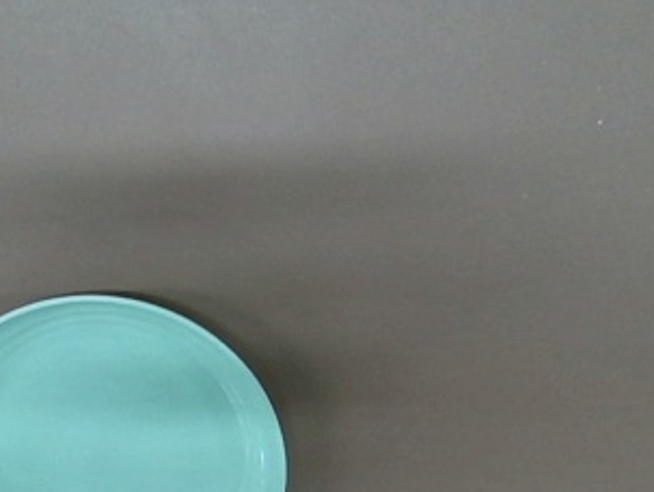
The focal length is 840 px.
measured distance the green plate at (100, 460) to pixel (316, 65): 23.8 centimetres
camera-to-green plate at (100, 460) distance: 44.4 centimetres
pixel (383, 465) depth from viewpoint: 47.0 centimetres
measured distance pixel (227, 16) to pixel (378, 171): 10.5 centimetres
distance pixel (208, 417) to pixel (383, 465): 10.4 centimetres
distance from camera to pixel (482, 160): 44.0 centimetres
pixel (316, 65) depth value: 42.1 centimetres
